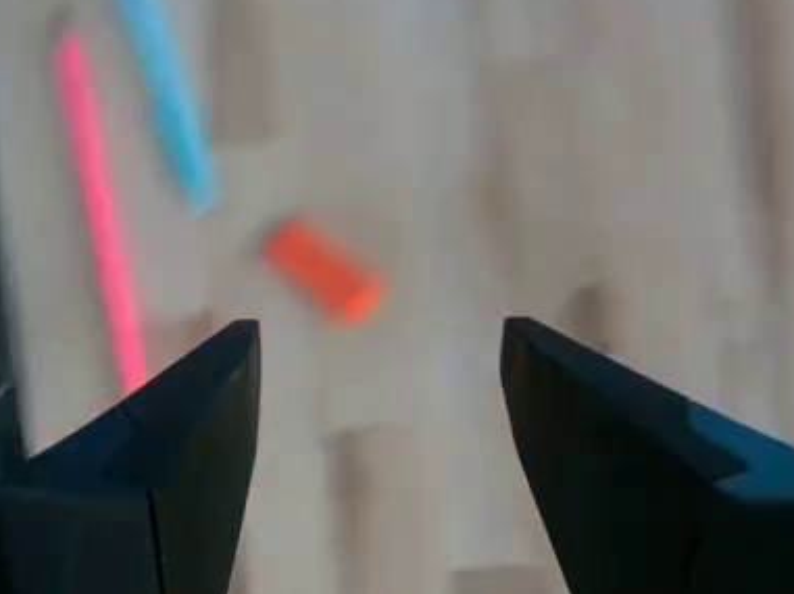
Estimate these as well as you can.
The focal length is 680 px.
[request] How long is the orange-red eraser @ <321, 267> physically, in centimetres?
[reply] 5 centimetres
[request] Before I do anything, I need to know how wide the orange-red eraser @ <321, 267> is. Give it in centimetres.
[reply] 3 centimetres
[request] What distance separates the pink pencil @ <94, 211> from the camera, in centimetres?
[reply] 29 centimetres
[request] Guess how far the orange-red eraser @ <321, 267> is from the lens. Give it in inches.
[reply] 11 inches
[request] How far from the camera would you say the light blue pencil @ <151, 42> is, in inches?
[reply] 11 inches
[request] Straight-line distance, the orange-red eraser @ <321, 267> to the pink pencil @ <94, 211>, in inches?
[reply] 4 inches
